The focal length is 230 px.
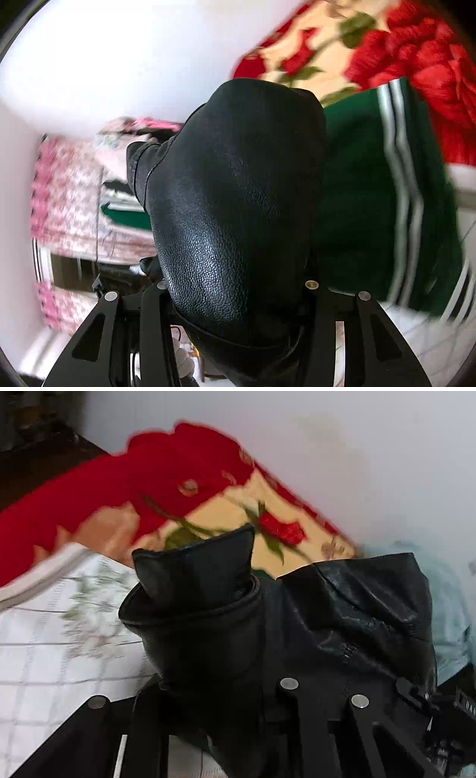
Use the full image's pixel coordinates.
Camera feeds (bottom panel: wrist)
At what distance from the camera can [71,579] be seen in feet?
0.998

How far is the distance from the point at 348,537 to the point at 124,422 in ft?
3.735

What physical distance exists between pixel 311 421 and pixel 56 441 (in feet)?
4.529

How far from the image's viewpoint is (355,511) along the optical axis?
737mm

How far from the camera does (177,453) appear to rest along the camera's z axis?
24.32 inches

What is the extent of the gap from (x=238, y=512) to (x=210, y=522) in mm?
113

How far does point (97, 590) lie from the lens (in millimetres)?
323

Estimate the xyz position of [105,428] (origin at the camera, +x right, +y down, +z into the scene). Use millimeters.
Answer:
(-678, -807, 850)

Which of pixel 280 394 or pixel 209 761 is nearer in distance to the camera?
pixel 209 761

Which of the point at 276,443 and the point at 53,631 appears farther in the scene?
the point at 276,443

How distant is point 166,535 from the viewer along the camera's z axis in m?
0.450

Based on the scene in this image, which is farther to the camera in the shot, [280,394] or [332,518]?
[332,518]

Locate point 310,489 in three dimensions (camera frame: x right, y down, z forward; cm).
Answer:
(26.7, -33.7, 75.5)

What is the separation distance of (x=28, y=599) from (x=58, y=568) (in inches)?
3.02

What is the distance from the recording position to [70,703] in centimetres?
22.0

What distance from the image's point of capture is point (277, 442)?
689mm

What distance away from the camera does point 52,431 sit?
0.846m
